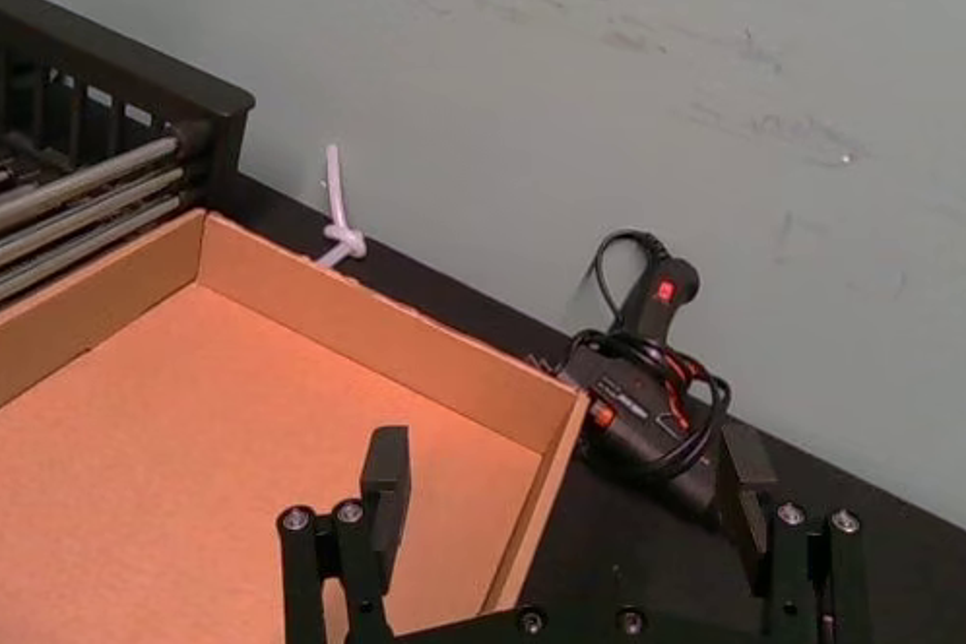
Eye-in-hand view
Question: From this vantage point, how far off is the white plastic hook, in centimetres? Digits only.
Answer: 42.6

